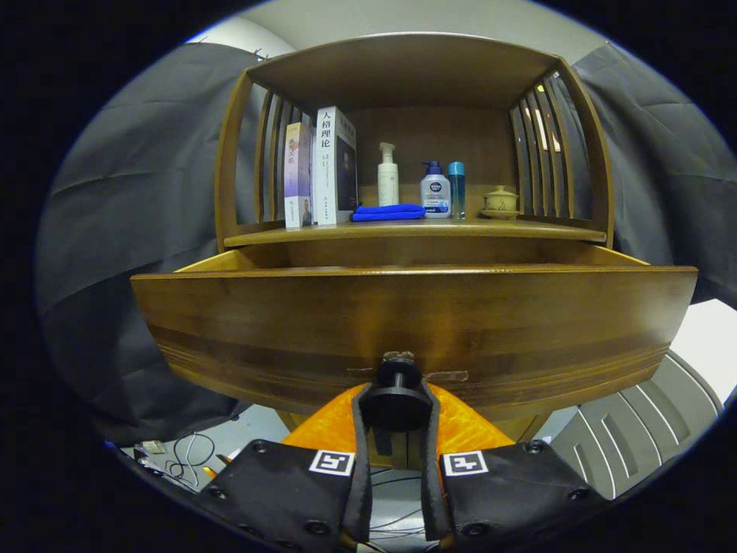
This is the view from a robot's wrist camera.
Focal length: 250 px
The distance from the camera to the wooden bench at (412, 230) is 26.5 centimetres.
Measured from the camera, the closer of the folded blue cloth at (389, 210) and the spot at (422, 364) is the spot at (422, 364).
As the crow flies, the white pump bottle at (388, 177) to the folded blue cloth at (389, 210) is 10.2 centimetres.
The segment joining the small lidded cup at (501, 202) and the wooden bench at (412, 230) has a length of 30.0 centimetres.
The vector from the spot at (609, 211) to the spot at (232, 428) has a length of 133.4 centimetres.
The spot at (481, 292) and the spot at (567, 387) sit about 12.4 centimetres from each other.
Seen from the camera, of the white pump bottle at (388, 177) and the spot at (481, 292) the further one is the white pump bottle at (388, 177).
